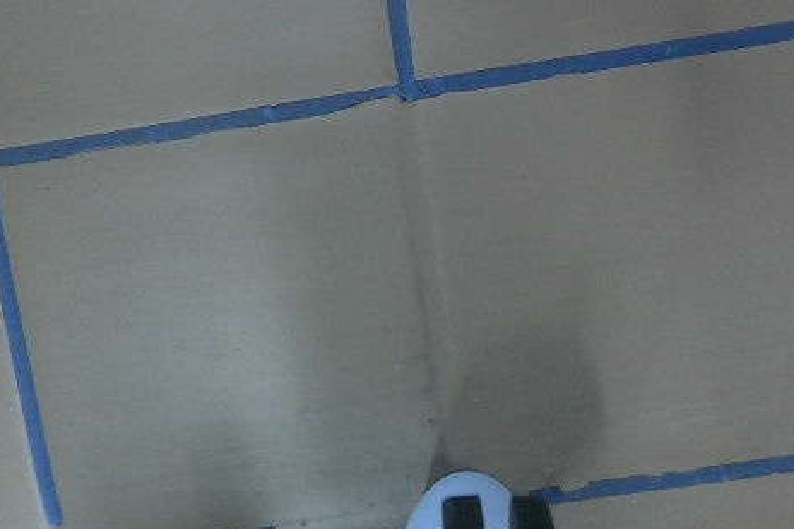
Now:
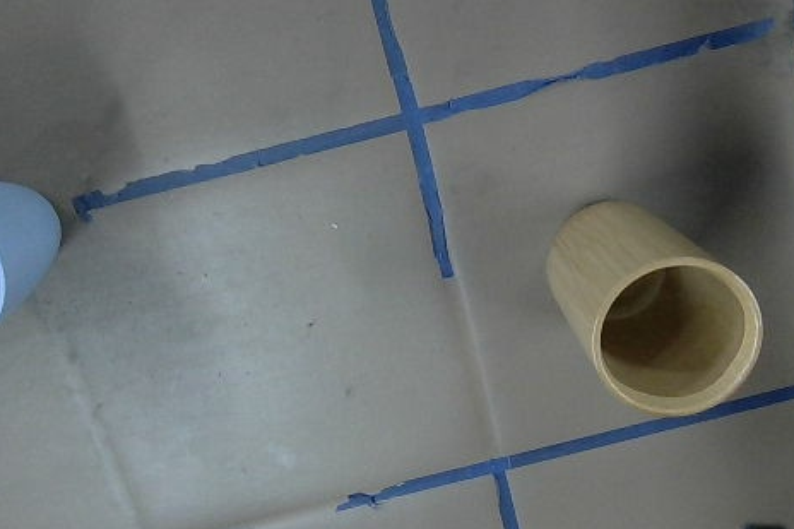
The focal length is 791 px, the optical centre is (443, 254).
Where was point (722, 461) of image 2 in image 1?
out of view
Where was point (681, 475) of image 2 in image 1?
out of view
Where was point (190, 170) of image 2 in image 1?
[657, 476]
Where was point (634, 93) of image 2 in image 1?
out of view
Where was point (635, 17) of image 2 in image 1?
out of view
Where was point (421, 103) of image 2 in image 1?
out of view
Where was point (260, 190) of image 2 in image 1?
[726, 505]
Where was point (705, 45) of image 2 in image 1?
out of view
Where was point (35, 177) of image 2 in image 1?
[496, 465]
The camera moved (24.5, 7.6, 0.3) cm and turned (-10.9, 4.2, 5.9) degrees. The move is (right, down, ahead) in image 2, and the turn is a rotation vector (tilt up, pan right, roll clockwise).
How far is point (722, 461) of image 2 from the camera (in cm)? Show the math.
Match in image 1: out of view, so can't triangulate
Depth by eye ≈ 54.3 cm
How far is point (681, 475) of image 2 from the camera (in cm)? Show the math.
Match in image 1: out of view, so can't triangulate
Depth by eye ≈ 54.4 cm
